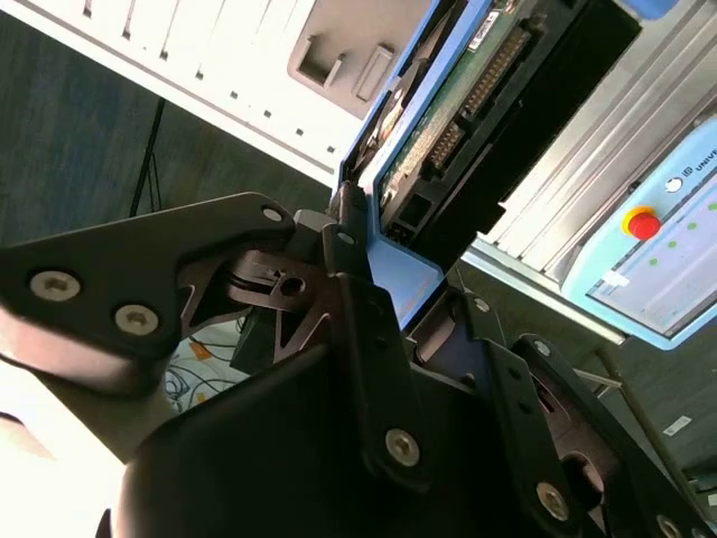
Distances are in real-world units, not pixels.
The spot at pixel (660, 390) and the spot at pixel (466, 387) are 2.17 meters apart.
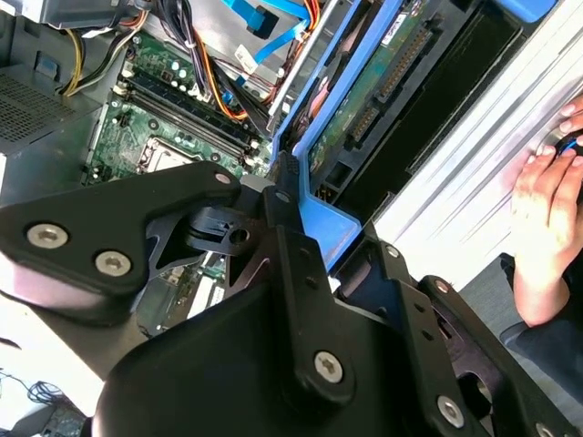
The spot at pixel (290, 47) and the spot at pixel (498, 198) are 0.32 meters apart.
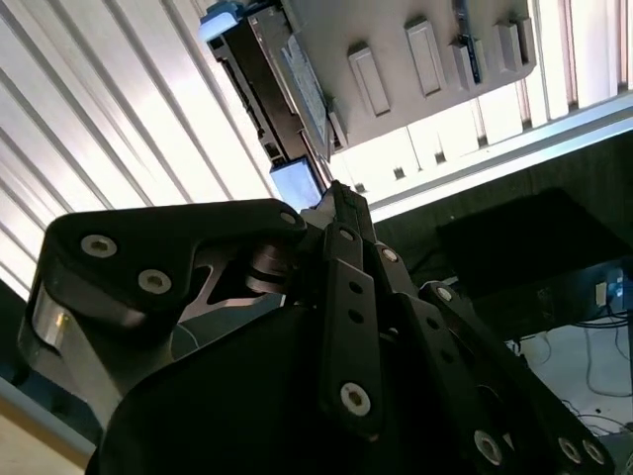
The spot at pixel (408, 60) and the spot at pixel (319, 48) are 0.07 meters apart.
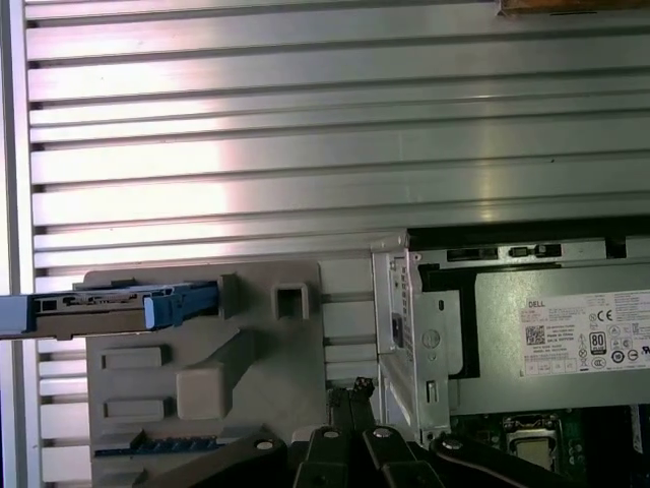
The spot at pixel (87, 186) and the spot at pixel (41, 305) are 0.19 meters apart.
